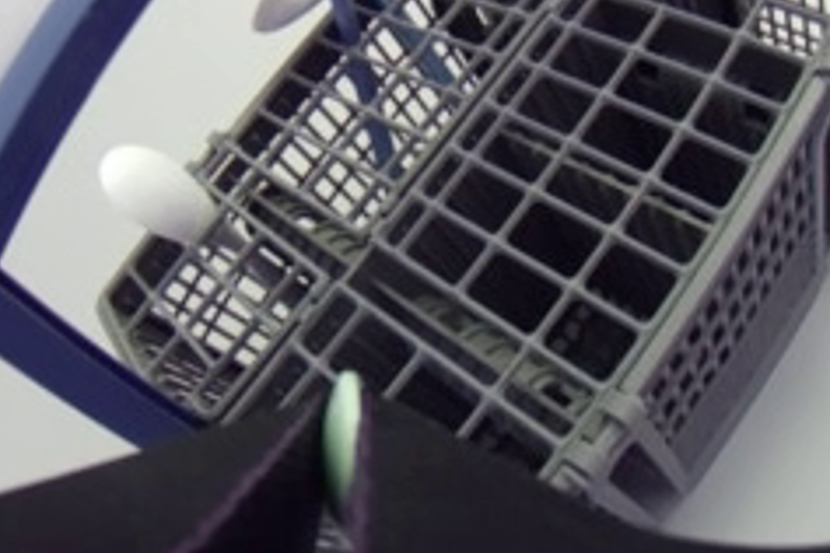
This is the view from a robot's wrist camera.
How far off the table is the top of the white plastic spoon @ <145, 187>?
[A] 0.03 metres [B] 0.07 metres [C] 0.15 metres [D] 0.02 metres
[C]
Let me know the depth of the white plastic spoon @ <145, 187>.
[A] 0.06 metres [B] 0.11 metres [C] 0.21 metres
[C]
